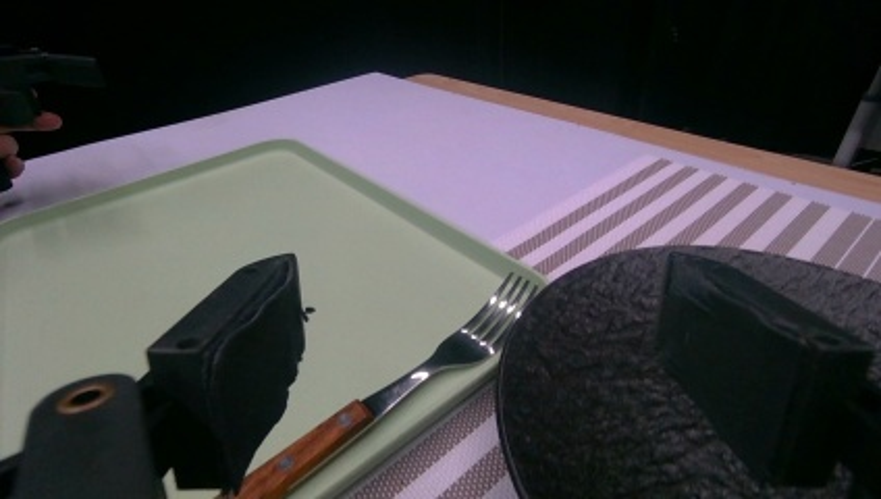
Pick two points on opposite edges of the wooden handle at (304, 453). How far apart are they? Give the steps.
Real size ≈ 1.3 cm
Edge pixels: (295, 441), (314, 468)
Size in pixels = √((314 − 295)² + (468 − 441)²) = 33 px
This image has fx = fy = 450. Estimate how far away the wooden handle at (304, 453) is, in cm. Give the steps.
Depth = focal length × real size / size in pixels = 450 × 1.3 / 33 = 17.7 cm
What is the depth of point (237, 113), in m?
0.616
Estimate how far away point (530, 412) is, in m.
0.176
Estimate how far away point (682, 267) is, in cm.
8.6
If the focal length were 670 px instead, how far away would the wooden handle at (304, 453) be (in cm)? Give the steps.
Depth = focal length × real size / size in pixels = 670 × 1.3 / 33 = 26.4 cm
